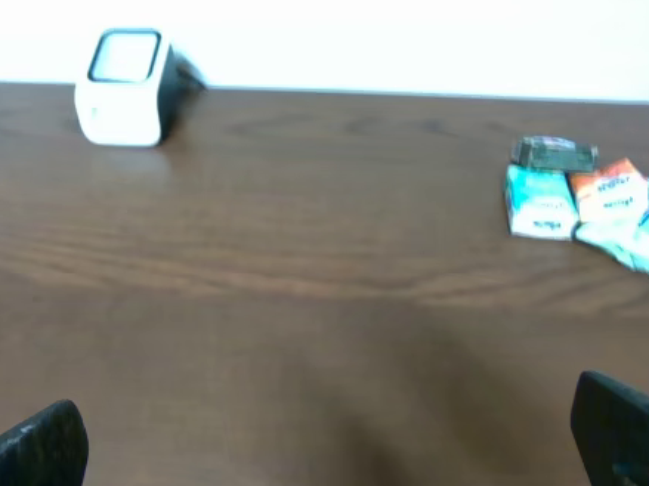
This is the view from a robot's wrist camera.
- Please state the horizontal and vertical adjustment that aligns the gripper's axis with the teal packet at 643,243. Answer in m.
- The gripper should go 0.271 m right and 0.083 m down.
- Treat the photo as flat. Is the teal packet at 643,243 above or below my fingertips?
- The teal packet at 643,243 appears above the fingertips in the photo.
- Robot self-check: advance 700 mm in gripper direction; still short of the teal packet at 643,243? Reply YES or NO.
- NO
